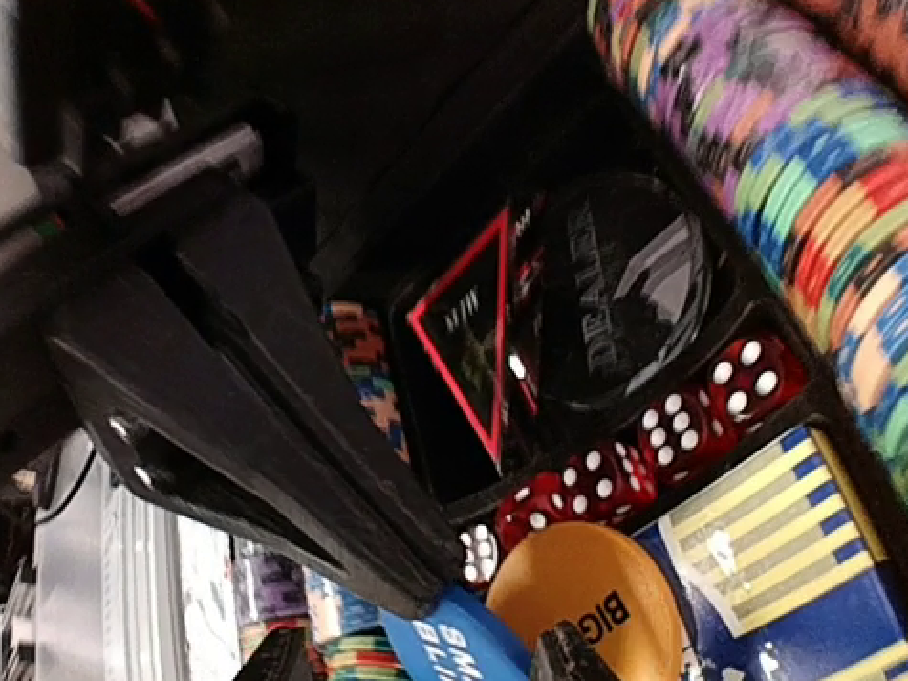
quick check: gripper to the left of the orange disc at pixel (582, 572)? Write 1 for yes and 0 for no. -> 1
In the direction the gripper is pointing, would moving 4 cm leave the fingertips short of the orange disc at pixel (582, 572)? Write 1 for yes and 0 for no. -> 0
Is the distance from the gripper's pointing line to the blue disc at pixel (461, 657) more than 0.85 cm? Write 1 for yes and 0 for no. -> 1
